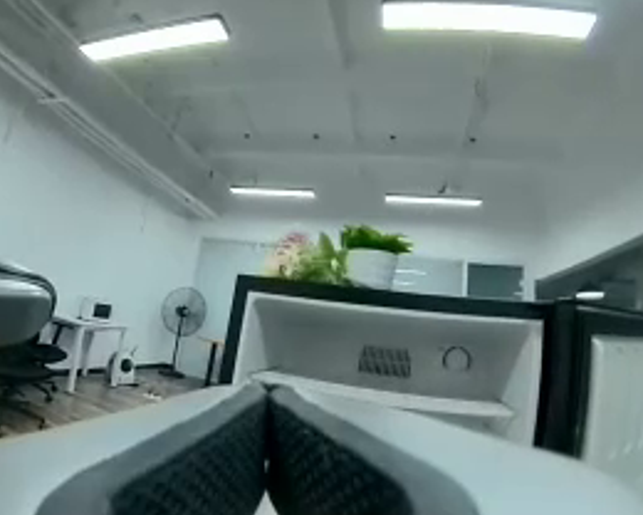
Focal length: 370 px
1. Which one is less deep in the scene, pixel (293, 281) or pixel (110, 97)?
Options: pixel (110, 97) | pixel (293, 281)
pixel (293, 281)
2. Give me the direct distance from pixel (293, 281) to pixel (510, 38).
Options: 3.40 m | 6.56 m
3.40 m
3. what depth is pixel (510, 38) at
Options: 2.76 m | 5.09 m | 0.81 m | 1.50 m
2.76 m
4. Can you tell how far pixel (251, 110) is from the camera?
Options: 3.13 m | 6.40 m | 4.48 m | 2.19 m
4.48 m
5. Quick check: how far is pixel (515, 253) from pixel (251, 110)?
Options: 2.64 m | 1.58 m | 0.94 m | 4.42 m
4.42 m
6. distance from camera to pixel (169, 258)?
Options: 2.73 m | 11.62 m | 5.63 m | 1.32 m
5.63 m
